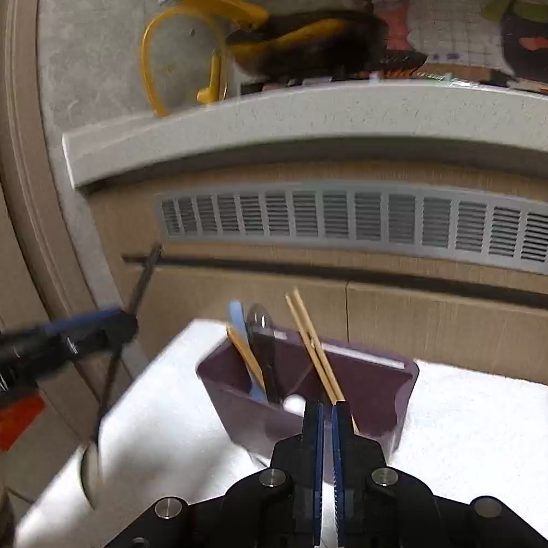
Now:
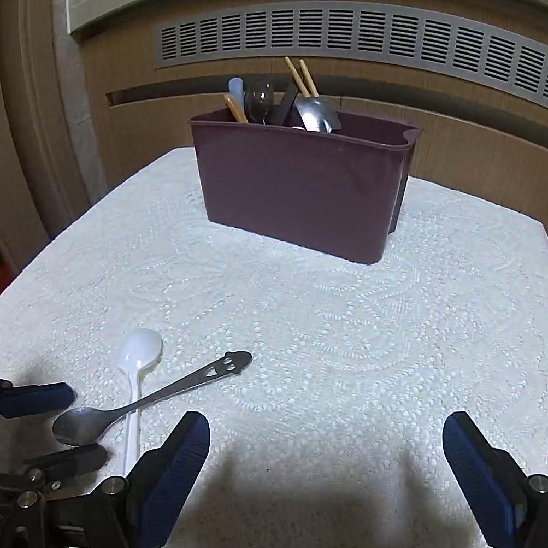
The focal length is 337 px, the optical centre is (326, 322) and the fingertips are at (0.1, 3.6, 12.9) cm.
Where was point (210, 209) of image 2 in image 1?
[231, 435]
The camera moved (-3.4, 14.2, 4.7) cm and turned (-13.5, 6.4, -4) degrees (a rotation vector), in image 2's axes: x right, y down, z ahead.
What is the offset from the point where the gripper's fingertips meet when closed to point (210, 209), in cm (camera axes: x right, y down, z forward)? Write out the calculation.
Match in image 1: (231, 435)
Lens distortion: too large to triangulate
Estimated depth ≈ 29.7 cm
Right of the camera ≈ -11.1 cm
Down from the camera ≈ -10.8 cm
Offset = (right, down, depth) − fingertips = (-11.1, -10.8, 29.7) − (0.1, 3.6, 12.9) = (-11.2, -14.4, 16.8) cm
Between the fingers? no
